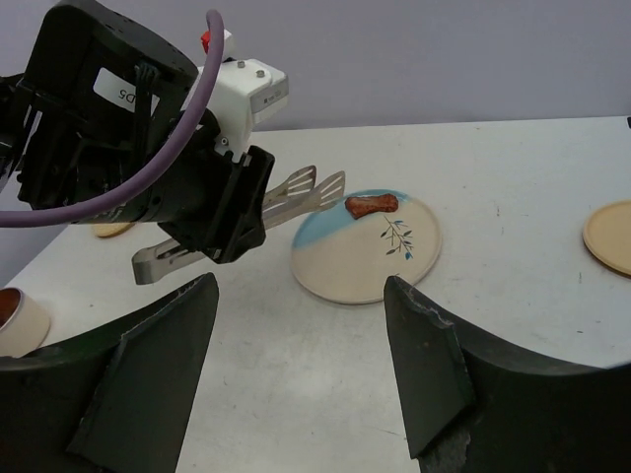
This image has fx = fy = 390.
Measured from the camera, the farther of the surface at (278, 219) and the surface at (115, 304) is the surface at (115, 304).
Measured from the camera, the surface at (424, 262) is forty-eight centimetres away.
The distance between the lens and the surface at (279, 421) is forty centimetres.
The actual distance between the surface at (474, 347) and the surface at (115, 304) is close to sixty-two centimetres.
